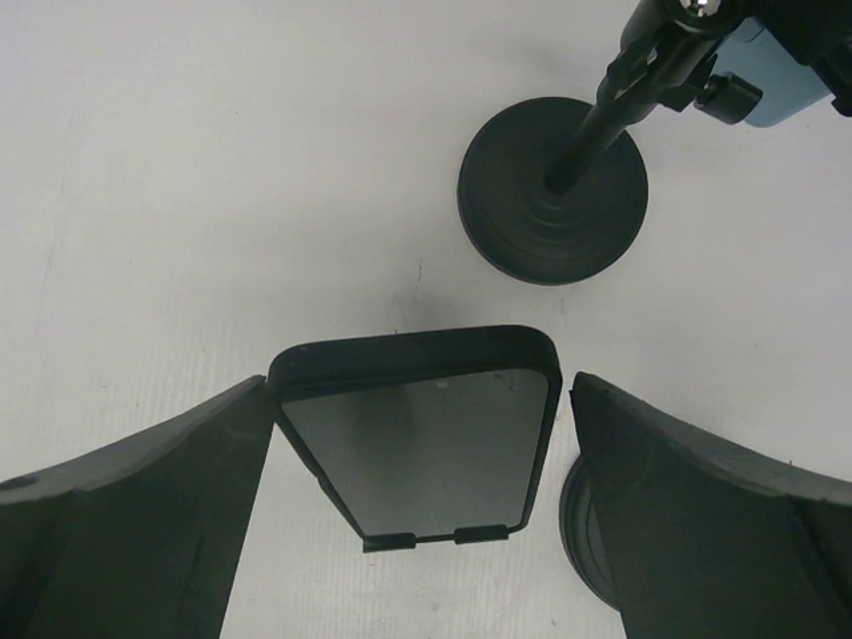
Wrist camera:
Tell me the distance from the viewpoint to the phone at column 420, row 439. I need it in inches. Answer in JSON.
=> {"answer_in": 6.0}
